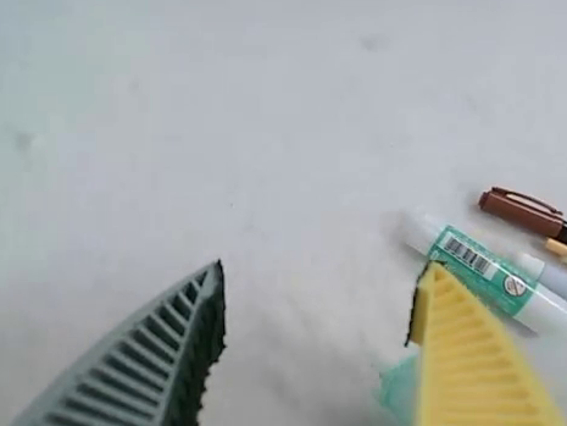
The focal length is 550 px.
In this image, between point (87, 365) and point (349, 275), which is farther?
point (349, 275)

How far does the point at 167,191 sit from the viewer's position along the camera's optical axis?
12.06 inches

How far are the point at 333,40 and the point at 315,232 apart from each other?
0.151 meters

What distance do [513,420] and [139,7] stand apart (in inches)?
14.79

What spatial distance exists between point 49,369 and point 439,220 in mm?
208

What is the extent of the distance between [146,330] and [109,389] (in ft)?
0.049

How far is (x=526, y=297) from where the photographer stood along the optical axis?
267 mm

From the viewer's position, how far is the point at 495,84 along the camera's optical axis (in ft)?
1.160

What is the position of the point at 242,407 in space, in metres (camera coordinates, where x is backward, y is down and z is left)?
(-0.247, 0.085, 0.018)

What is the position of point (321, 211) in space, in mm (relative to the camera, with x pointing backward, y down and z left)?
(-301, -1, -21)

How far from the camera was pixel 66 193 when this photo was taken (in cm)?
30.4

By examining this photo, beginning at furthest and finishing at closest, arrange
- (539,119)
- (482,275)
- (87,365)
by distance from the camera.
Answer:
(539,119), (482,275), (87,365)

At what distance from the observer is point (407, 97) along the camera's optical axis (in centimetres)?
34.6

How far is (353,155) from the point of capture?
12.66 inches

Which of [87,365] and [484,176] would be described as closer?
[87,365]

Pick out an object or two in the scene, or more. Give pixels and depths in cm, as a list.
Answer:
- white-and-green stick (487, 267): 27.2 cm

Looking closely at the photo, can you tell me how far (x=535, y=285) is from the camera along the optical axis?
0.886 ft

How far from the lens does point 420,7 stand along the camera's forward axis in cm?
39.0
